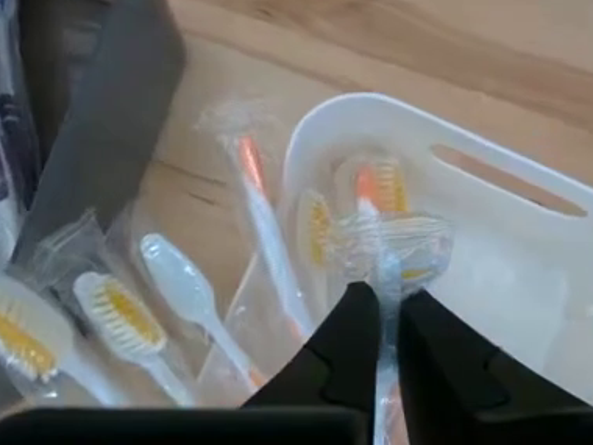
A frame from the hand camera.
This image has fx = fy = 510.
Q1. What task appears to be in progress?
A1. Placing wrapped toothbrushes into a container.

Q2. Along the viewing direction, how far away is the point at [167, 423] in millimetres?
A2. 35

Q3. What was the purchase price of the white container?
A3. The photo does not show its price.

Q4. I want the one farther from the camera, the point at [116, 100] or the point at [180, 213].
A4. point at [180, 213]

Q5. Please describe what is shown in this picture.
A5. A black gripper is positioned over a wooden surface with several plastic-wrapped toothbrushes and a white container, which also holds some of the toothbrushes.

